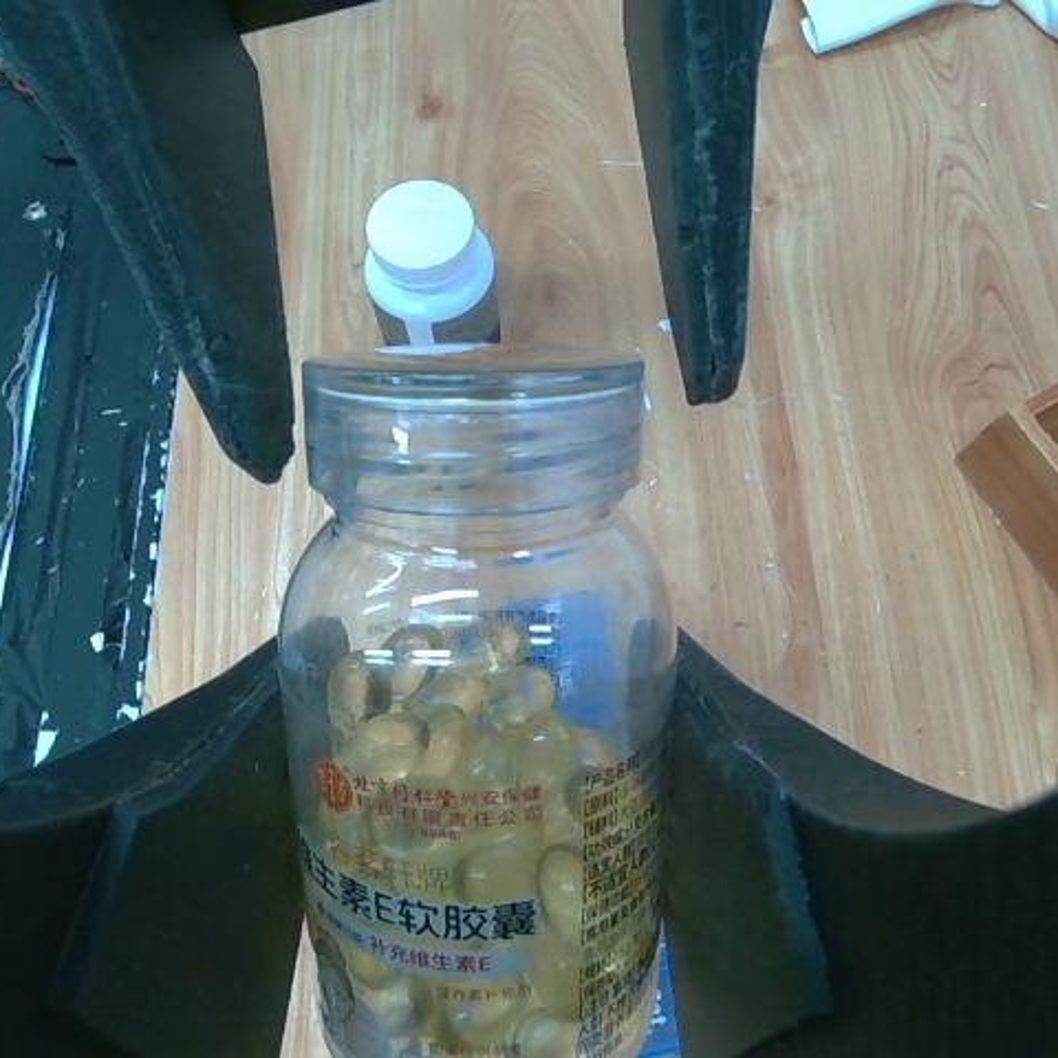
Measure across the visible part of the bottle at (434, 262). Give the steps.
Actual span ≈ 4.7 cm
Opposite edges: (364, 265), (491, 260)
Apparent span = √((491 − 364)² + (265 − 260)²) = 127 px
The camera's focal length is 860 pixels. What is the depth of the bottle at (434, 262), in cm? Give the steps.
Distance from the camera = focal length × actual span ÷ apparent span = 860 × 4.7 ÷ 127 = 31.8 cm
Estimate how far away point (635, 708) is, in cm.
9.8
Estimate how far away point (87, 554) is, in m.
0.360
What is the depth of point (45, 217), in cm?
41.6
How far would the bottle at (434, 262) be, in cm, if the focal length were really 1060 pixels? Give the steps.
Distance from the camera = focal length × actual span ÷ apparent span = 1060 × 4.7 ÷ 127 = 39.2 cm
